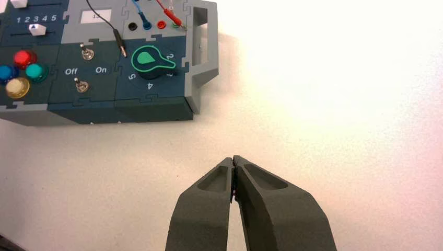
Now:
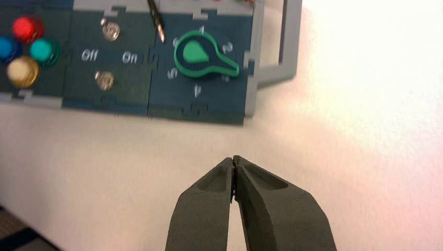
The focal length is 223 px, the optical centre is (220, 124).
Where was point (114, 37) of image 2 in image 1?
[90, 57]
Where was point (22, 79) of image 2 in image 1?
[17, 92]
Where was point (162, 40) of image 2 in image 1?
[124, 56]
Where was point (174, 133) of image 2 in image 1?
[140, 134]
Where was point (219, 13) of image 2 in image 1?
[163, 36]
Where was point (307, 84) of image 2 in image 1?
[240, 85]
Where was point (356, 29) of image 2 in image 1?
[269, 46]
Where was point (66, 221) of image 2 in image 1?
[41, 226]
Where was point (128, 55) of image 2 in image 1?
[100, 68]
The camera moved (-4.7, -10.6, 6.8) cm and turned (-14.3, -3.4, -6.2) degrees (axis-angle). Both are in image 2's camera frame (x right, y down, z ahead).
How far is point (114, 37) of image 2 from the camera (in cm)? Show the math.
Same point in image 1: (90, 57)
Lens distortion: small
Without the rotation = (90, 57) rotated by (14.3, 3.4, 6.2) degrees = (104, -21)
Parallax in y = -21 - 37 = -58 px
Pixels from centre = -21 - 124 = -145 px
Depth = (focal length * move down - pixels from centre * move ahead) / parallax = (223 * (-10.6) - (-145) * 6.8) / (-58) = (-2363.8 - (-986)) / (-58) = -1377.8 / (-58) = 23.8 cm
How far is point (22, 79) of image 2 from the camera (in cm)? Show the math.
Same point in image 1: (17, 92)
Lens distortion: small
Without the rotation = (17, 92) rotated by (14.3, 3.4, 6.2) degrees = (33, 13)
Parallax in y = 13 - 79 = -66 px
Pixels from centre = 13 - 124 = -111 px
Depth = (focal length * move down - pixels from centre * move ahead) / parallax = (223 * (-10.6) - (-111) * 6.8) / (-66) = (-2363.8 - (-754.8)) / (-66) = -1609 / (-66) = 24.4 cm
